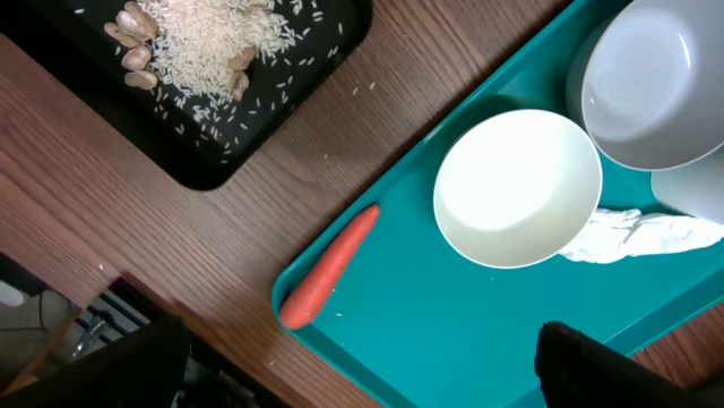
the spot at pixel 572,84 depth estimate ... 0.264 meters
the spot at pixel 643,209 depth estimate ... 0.316 meters
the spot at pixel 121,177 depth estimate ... 0.308 meters
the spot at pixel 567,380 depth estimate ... 0.082 meters
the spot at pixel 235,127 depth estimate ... 0.292 meters
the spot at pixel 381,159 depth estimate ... 0.304 meters
